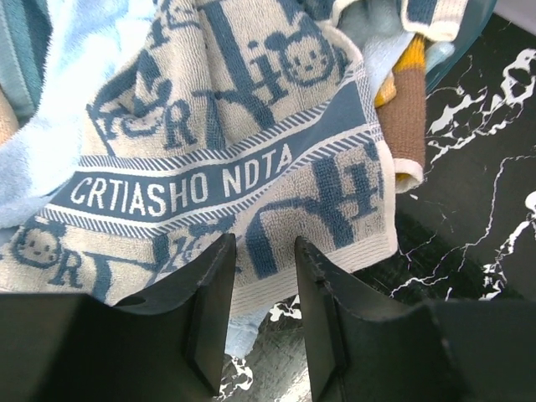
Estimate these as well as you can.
lateral delta fingertips to the light blue towel seen at (x=97, y=33)
In centimeters, please.
left: 12 cm

How far into the scene is the light blue towel seen at (x=97, y=33), counting from the camera in centimeters?
22 cm

